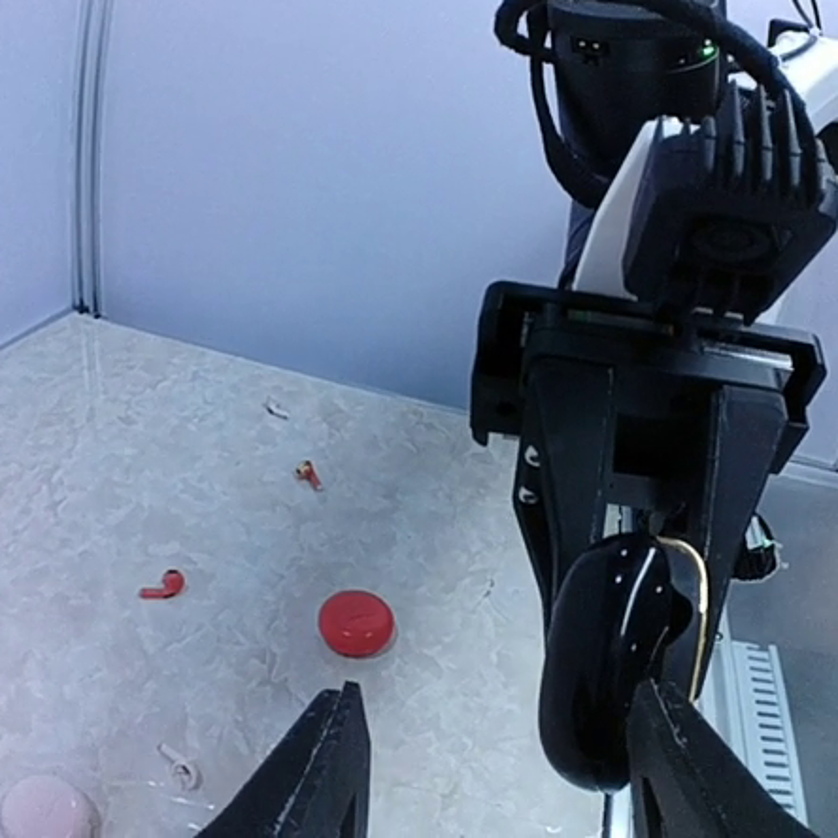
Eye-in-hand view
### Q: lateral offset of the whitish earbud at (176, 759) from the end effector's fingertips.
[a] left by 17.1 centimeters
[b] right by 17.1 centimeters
a

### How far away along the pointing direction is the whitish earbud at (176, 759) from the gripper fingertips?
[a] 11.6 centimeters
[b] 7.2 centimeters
a

